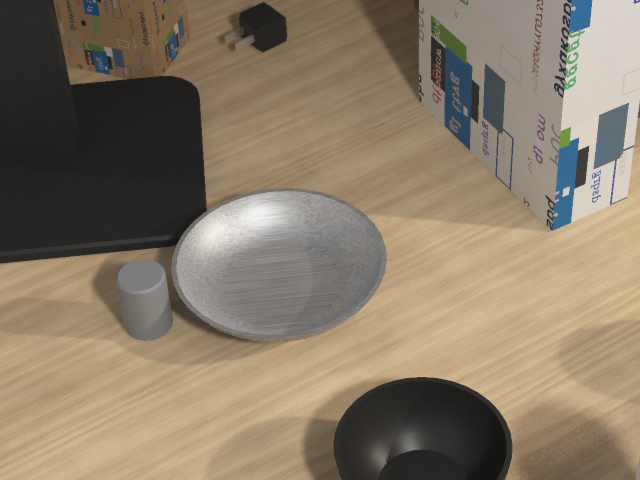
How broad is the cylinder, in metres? 0.028 meters.
